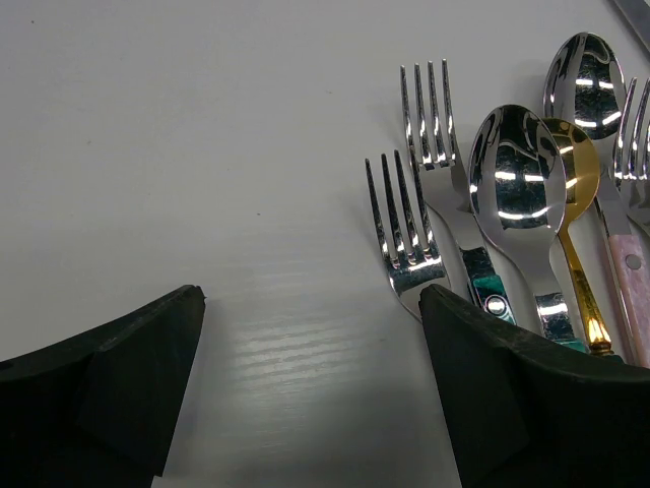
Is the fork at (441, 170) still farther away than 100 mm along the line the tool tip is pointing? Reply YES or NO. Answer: NO.
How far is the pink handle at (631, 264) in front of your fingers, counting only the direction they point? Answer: 1.3 cm.
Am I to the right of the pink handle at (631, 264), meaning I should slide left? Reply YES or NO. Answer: NO.
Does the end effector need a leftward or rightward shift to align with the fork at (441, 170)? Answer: Right.
